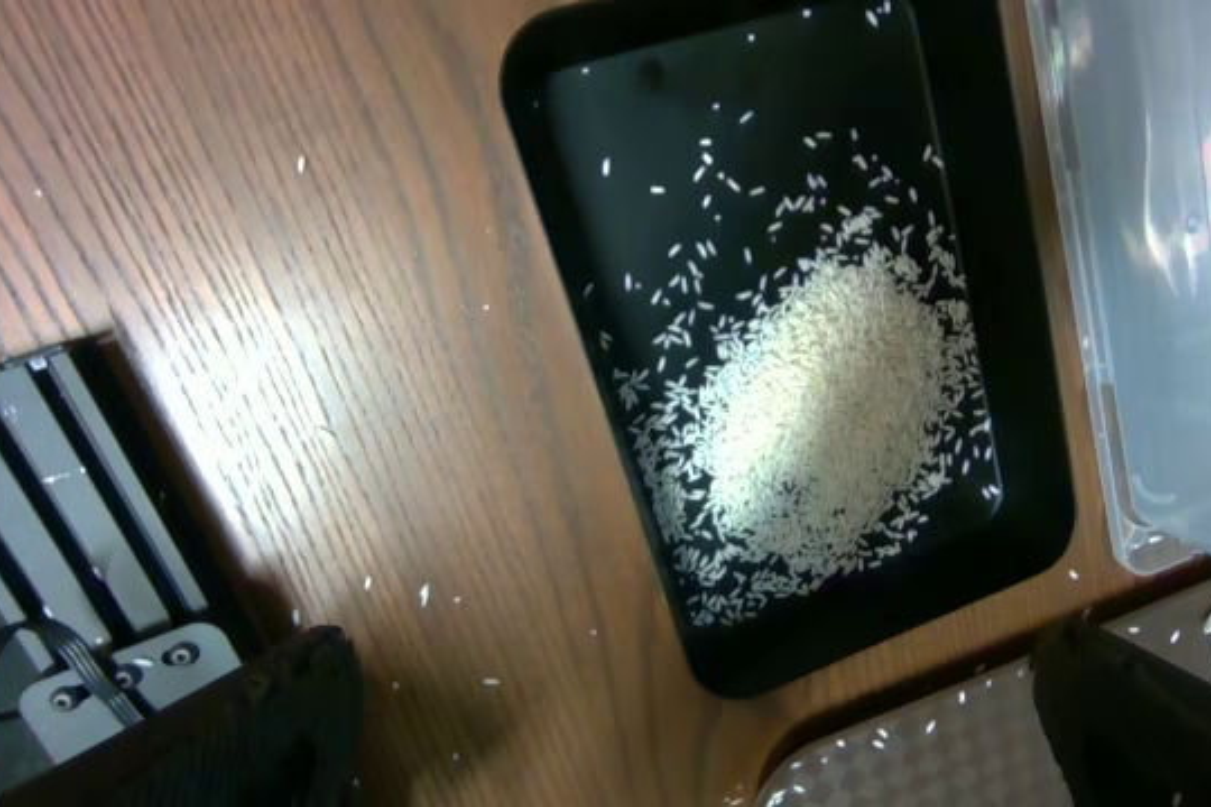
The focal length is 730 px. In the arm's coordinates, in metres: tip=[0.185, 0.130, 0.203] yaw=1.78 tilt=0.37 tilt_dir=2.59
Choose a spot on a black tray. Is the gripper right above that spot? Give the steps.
Black tray: pixel (624, 70)
Spot straight below the gripper: (555, 387)
Offset right in the picture ≈ 0.028 m
Offset up in the picture ≈ 0.124 m
Picture right, in the arm's axes = (cos(yaw), sin(yaw)) = (cos(1.78), sin(1.78)) = (-0.208, 0.978)
Picture up, in the arm's axes = (-sin(yaw), cos(yaw)) = (-0.978, -0.208)
Move = offset right * picture right + offset up * picture up = 0.028 * (-0.208, 0.978) + 0.124 * (-0.978, -0.208) = (-0.127, 0.002) m
New position = tip + move = (0.185, 0.130) + (-0.127, 0.002) = (0.058, 0.132) m
Length of the move = sqrt((-0.127)^2 + 0.002^2) = 0.127 m
Lined up (within 0.02 m)? 0.127 >= 0.02, so no
